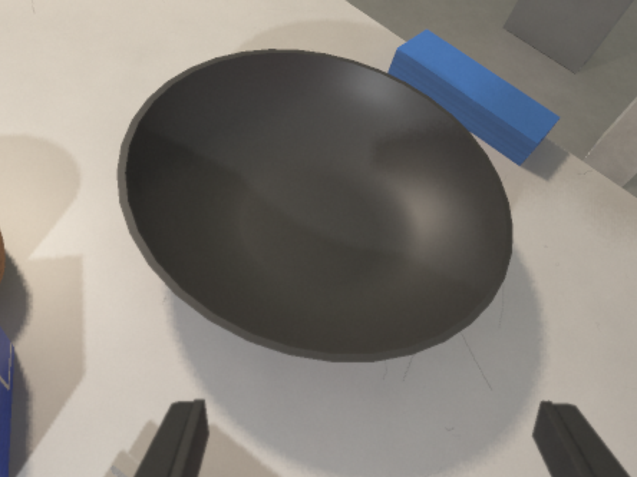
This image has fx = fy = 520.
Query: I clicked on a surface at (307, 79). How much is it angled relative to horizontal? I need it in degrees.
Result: approximately 56°
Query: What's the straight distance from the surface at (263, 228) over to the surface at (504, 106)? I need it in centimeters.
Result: approximately 17.1 cm
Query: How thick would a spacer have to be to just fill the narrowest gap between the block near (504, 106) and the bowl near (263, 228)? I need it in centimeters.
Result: approximately 5.5 cm
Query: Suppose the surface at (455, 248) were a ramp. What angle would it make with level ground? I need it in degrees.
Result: approximately 45°
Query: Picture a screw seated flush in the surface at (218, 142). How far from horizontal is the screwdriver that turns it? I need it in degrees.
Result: approximately 53°
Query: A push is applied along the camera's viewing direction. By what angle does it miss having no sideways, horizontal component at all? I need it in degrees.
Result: approximately 38°
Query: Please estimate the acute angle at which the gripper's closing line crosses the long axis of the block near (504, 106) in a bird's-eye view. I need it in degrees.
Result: approximately 39°
